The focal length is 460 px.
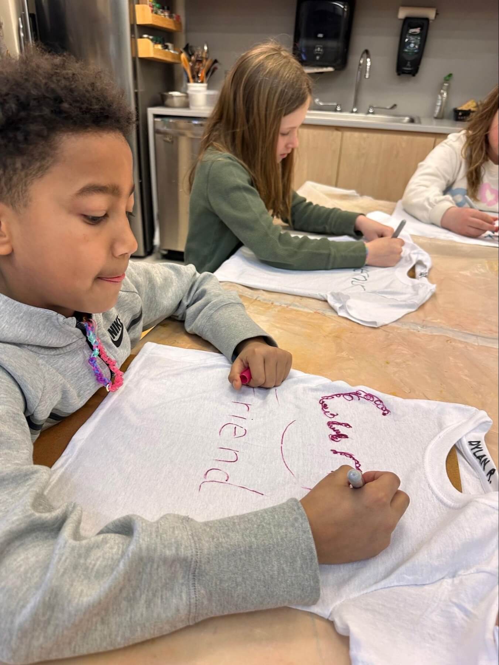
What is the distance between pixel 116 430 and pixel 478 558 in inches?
15.7

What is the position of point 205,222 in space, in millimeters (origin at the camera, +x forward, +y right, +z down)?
(1215, -118, -293)

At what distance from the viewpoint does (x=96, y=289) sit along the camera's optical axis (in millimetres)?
542

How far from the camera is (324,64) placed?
262 cm

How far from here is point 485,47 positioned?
8.17ft

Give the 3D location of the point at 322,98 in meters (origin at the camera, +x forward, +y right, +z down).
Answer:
(2.86, 0.46, -1.46)

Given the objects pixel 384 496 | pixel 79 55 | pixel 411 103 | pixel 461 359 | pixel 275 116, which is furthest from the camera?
pixel 411 103

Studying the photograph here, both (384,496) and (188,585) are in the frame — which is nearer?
(188,585)

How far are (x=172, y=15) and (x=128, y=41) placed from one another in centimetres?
54

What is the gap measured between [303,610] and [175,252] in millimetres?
2723

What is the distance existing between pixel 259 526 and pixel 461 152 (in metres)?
1.64

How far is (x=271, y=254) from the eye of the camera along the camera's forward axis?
3.49ft

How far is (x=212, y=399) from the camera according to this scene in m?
0.62

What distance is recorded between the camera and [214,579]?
37 centimetres

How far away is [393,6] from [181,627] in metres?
3.06

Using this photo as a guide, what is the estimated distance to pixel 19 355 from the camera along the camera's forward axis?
1.66ft

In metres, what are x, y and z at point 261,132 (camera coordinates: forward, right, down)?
(1.13, 0.03, -0.50)

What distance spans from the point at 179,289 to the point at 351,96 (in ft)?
8.21

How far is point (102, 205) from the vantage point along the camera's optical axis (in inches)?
19.3

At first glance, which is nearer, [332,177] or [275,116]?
[275,116]

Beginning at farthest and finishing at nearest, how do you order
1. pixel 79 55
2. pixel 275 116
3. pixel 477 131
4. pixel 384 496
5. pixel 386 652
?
pixel 79 55 > pixel 477 131 > pixel 275 116 > pixel 384 496 > pixel 386 652

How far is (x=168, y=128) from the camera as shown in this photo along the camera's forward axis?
2527mm

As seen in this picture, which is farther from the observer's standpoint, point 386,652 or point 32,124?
point 32,124
